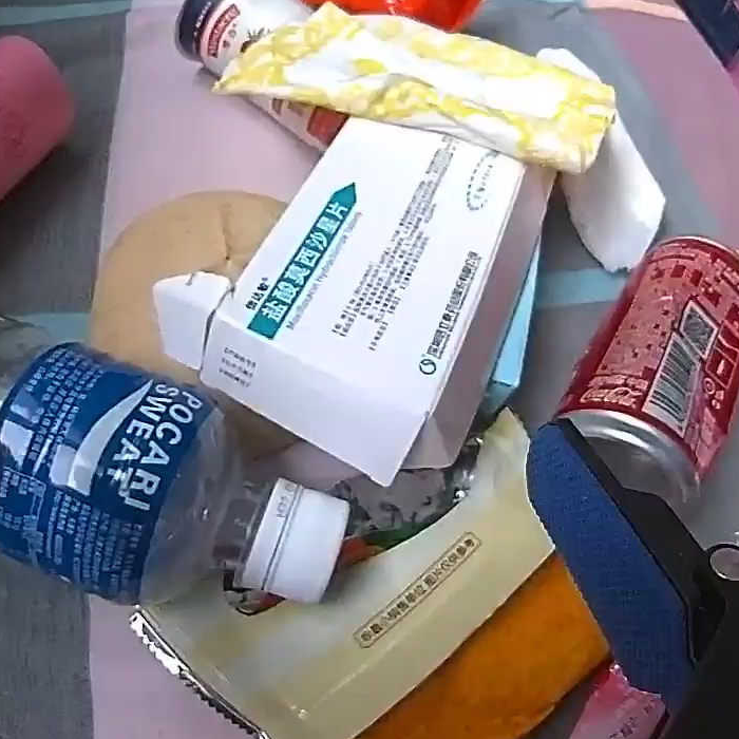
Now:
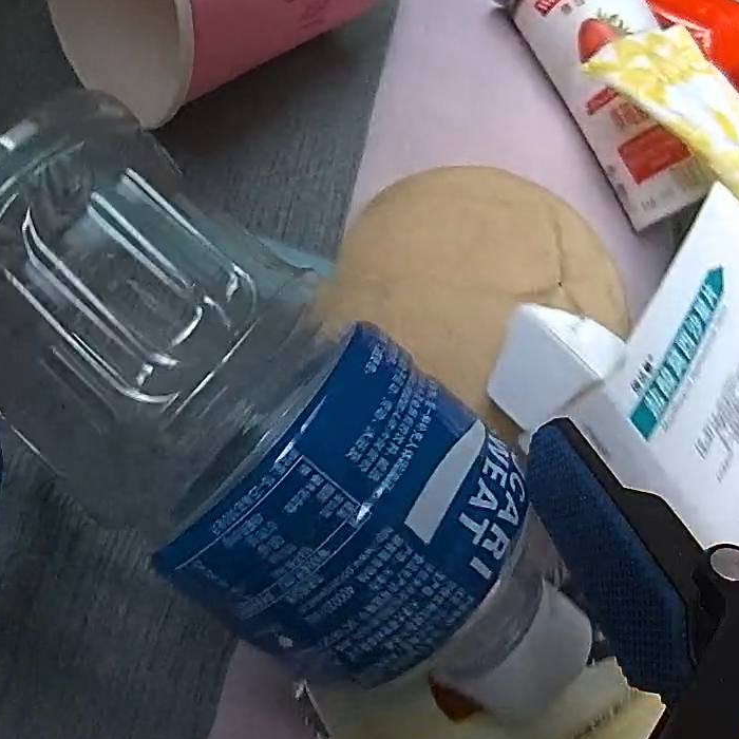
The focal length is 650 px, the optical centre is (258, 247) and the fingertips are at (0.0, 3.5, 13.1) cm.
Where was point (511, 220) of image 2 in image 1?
[186, 227]
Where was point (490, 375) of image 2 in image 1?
[163, 342]
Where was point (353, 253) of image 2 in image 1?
[97, 301]
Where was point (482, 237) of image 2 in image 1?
[165, 248]
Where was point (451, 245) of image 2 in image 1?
[146, 264]
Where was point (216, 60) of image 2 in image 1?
out of view
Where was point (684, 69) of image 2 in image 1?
[318, 42]
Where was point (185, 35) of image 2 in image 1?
out of view
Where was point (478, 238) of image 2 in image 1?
[162, 250]
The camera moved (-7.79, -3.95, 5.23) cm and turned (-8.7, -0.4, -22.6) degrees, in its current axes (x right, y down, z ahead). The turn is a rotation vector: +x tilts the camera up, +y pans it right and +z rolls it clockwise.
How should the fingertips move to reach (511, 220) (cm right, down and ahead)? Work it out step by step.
In image 1: (186, 227)
Lens distortion: small
Corrected for the turn = (186, 227) rotated by (8.7, 0.4, 22.6) degrees = (222, 104)
Shift in x = 222 - 511 = -289 px
Pixels from centre = 222 - 258 = -36 px
Depth = (focal length * move right - pixels from centre * move ahead) / shift = (650 * (-7.79) - (-36) * 5.23) / (-289) = (-5063.5 - (-188.28)) / (-289) = -4875.22 / (-289) = 16.9 cm
Right of the camera ≈ 7.0 cm
Down from the camera ≈ -0.8 cm
Offset = (right, down, depth) - fingertips = (7.0, -0.8, 16.9) - (0.0, 3.5, 13.1) = (7.0, -4.3, 3.8) cm
Would the fingertips close on that exact spot? no
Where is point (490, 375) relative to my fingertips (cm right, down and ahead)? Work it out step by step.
In image 1: (163, 342)
Lens distortion: large, but it has little effect on this depth
Corrected for the turn = (163, 342) rotated by (8.7, 0.4, 22.6) degrees = (158, 203)
Shift in x = 158 - 490 = -332 px
Pixels from centre = 158 - 258 = -100 px
Depth = (focal length * move right - pixels from centre * move ahead) / shift = (650 * (-7.79) - (-100) * 5.23) / (-332) = (-5063.5 - (-523)) / (-332) = -4540.5 / (-332) = 13.7 cm
Right of the camera ≈ 5.2 cm
Down from the camera ≈ 2.9 cm
Offset = (right, down, depth) - fingertips = (5.2, 2.9, 13.7) - (0.0, 3.5, 13.1) = (5.2, -0.6, 0.6) cm
Would the fingertips close on that exact spot? no
